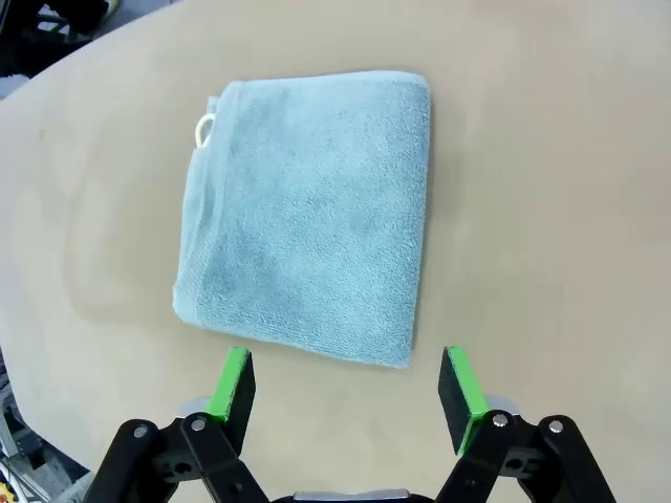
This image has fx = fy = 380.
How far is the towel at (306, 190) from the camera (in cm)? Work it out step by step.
True size ≈ 20.2 cm
Opposite edges: (290, 346), (319, 77)
Apparent size = √((319 − 290)² + (346 − 77)²) = 271 px
Distance = focal length × true size / apparent size = 380 × 20.2 / 271 = 28.3 cm
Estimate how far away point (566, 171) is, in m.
0.213
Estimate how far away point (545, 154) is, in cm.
21.5
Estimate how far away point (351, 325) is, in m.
0.270
